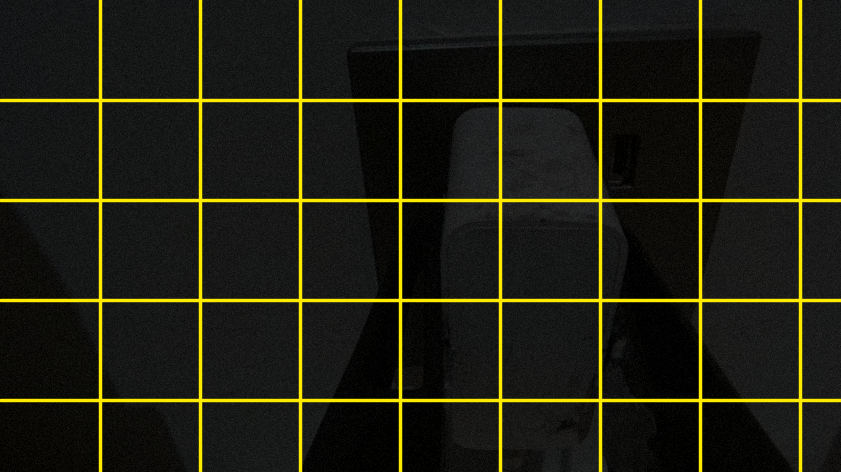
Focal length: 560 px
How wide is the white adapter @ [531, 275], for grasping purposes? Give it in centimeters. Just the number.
3.1

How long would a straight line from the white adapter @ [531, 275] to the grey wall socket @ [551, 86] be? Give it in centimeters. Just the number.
4.9

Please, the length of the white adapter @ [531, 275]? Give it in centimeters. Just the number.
7.2

